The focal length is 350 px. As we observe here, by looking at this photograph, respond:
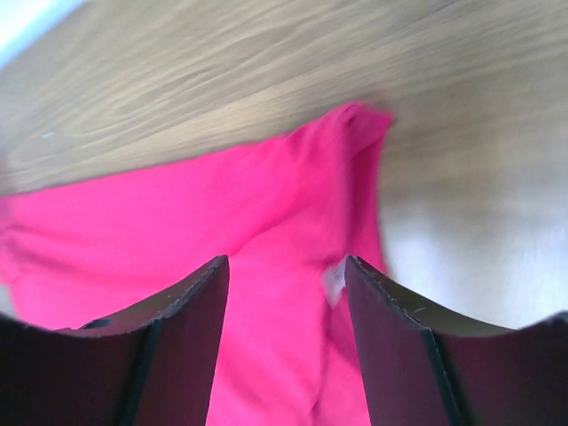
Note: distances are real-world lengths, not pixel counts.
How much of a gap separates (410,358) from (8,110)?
0.566m

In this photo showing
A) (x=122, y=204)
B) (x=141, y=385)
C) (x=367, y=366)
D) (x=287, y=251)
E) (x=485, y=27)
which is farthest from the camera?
(x=122, y=204)

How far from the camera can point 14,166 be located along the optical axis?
0.481 m

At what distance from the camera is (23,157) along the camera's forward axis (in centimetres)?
46.0

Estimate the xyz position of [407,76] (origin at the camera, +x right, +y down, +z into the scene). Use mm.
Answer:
(66, -77, 191)

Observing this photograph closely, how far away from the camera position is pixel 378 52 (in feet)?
0.645

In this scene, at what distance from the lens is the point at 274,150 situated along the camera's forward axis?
0.800 ft

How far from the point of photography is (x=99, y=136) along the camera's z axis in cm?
35.7

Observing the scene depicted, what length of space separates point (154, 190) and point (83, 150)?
4.79 inches

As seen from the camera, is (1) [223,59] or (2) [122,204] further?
(2) [122,204]

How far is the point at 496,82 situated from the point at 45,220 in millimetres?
524

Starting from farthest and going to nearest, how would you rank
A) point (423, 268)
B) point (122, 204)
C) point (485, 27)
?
point (122, 204) → point (423, 268) → point (485, 27)

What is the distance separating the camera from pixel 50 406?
0.147 feet

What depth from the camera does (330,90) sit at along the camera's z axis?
217mm

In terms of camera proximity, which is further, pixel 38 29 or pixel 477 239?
pixel 38 29

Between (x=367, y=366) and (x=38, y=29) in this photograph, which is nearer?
(x=367, y=366)

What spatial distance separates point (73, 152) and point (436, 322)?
0.431 meters

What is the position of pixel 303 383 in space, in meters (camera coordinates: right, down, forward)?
(0.013, 0.141, 0.290)

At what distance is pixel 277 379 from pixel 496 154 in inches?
9.71

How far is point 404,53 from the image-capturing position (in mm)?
189

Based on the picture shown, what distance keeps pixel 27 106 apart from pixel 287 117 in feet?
1.229

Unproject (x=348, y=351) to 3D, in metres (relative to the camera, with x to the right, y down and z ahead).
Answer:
(0.045, 0.102, 0.259)

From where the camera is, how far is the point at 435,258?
20.9 cm
